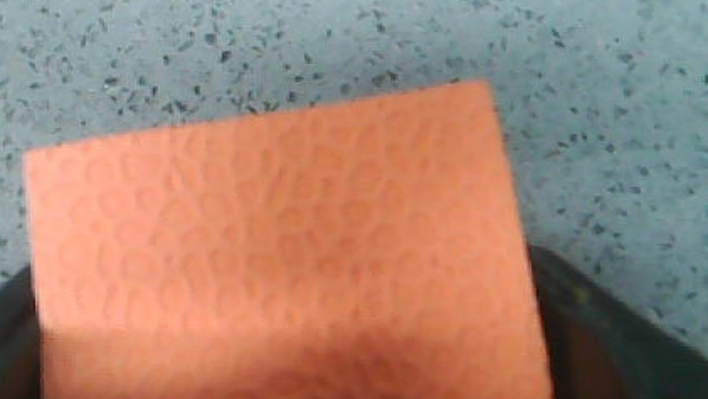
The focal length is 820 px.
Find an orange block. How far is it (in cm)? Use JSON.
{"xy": [293, 356], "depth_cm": 9.3}
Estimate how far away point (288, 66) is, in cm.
17.1
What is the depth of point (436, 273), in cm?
9.6
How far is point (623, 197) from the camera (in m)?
0.16
